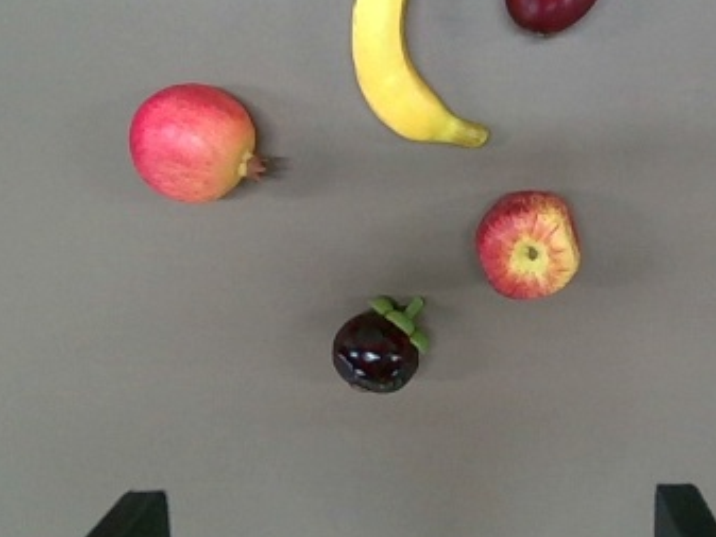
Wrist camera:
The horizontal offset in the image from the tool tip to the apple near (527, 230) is forty-seven millimetres right.
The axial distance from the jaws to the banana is three hundred seventy-eight millimetres.
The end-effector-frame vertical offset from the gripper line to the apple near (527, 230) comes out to eight millimetres up.
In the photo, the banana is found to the left of the gripper.
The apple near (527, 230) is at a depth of five hundred twenty-eight millimetres.
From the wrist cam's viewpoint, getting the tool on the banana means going up.
